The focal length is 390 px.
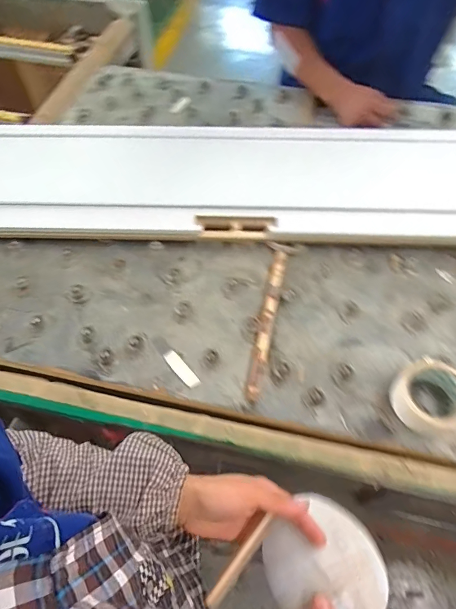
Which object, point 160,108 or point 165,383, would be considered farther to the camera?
point 160,108

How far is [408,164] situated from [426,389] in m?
0.474

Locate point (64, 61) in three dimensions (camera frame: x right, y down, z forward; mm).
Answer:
(-517, -763, 1267)

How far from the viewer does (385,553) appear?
116.6 centimetres

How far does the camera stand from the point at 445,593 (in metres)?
1.128

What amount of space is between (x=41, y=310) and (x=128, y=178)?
0.441 m

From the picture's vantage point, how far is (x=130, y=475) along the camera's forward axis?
349 millimetres

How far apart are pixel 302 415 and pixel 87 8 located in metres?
1.596

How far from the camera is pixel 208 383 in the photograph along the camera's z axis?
1.872 feet

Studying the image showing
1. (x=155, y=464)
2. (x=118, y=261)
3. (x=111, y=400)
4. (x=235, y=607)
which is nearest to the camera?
(x=155, y=464)

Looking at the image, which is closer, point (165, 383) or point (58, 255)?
point (165, 383)

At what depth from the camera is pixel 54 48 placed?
124.1 cm

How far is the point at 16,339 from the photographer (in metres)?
0.615

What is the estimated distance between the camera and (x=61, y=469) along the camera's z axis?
1.155ft

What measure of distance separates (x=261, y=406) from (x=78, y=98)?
3.068 feet

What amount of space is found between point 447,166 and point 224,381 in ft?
2.049

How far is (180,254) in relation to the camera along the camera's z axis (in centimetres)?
71.5

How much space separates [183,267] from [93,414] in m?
0.290

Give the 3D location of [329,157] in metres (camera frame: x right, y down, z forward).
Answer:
(0.209, -0.302, 0.829)

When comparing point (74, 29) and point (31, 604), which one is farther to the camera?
point (74, 29)

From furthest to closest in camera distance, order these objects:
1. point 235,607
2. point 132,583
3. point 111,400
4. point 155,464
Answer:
1. point 235,607
2. point 111,400
3. point 155,464
4. point 132,583

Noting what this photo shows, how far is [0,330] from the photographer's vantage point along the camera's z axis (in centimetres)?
61.9

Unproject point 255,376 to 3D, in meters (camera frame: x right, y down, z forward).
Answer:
(0.040, 0.107, 0.571)
